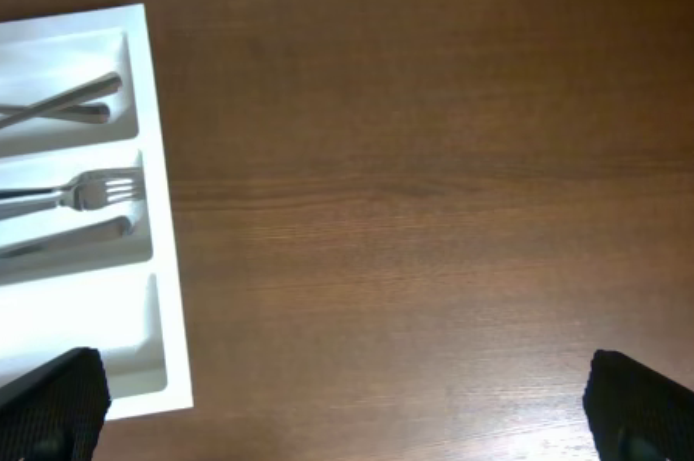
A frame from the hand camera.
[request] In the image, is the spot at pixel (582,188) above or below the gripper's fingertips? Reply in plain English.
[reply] In the image, the spot at pixel (582,188) is above the gripper's fingertips.
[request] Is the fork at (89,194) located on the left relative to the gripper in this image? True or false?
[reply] True
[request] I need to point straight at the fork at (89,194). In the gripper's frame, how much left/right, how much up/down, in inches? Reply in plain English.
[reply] You'd move 8.9 inches left and 4.6 inches down.
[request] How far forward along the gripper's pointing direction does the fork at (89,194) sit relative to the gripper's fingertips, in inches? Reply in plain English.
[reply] 13.0 inches more.
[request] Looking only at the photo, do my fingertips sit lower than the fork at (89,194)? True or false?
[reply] True.
